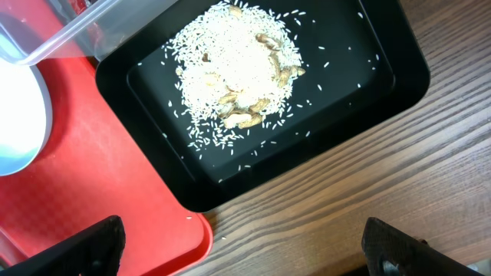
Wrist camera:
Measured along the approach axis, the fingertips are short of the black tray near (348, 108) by 0.181 m.
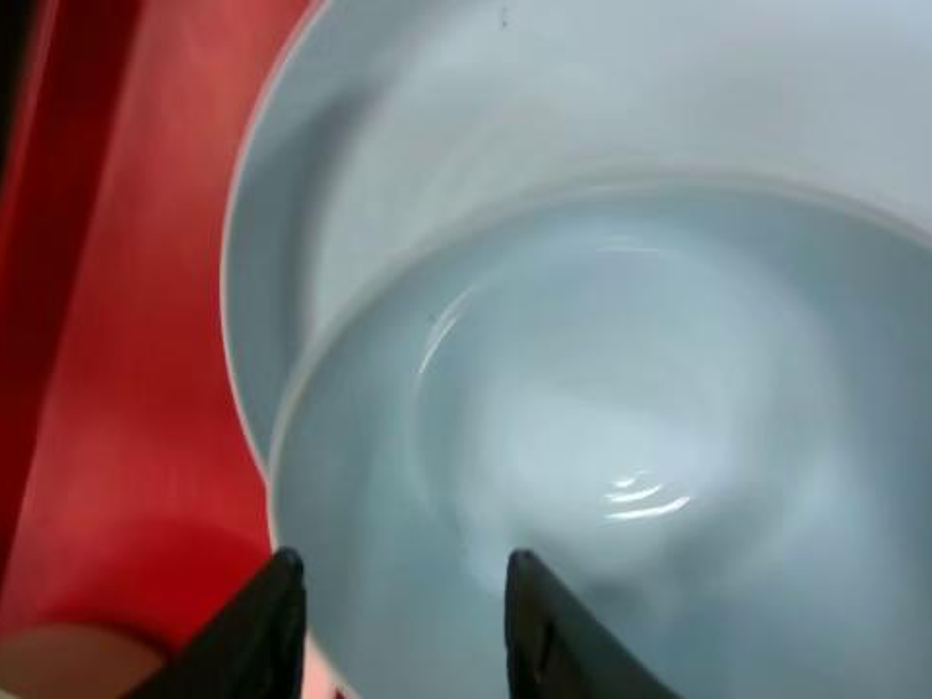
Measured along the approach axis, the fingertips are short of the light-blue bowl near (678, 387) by 0.050 m.
